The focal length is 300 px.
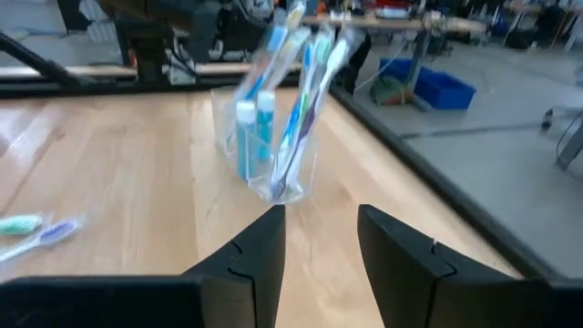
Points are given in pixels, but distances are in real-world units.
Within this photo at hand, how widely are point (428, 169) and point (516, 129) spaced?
2897 mm

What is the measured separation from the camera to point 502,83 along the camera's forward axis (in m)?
3.74

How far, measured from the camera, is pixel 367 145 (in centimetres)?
48.3

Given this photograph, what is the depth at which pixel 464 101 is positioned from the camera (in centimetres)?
290.6

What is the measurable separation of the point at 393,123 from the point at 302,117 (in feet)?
8.01

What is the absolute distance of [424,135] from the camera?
94.61 inches

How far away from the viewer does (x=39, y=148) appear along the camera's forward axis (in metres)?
0.40

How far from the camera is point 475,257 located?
0.993ft

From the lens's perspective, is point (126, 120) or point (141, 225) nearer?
point (141, 225)

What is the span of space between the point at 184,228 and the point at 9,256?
0.486ft

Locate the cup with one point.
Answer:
[269, 137]

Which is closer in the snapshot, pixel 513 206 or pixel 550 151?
pixel 513 206

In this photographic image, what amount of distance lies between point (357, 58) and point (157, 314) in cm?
295.5

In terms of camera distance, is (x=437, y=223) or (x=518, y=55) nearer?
(x=437, y=223)

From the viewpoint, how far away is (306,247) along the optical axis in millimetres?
299

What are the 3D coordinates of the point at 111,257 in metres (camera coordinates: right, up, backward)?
(-0.168, -0.084, -0.271)

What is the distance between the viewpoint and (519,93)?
3442mm

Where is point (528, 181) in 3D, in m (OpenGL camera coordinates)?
(1.581, -0.103, -1.947)
